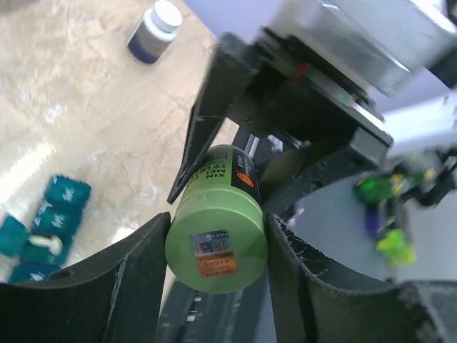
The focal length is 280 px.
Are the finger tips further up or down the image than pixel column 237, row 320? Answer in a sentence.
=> In the image, the finger tips appear further up.
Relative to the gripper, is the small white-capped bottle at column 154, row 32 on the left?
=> Yes.
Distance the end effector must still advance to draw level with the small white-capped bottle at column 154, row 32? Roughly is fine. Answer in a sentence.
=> For the fingertips to be even with the small white-capped bottle at column 154, row 32, the arm must advance 0.31 m.
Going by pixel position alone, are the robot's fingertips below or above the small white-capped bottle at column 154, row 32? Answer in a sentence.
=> The robot's fingertips appear below the small white-capped bottle at column 154, row 32 in the image.
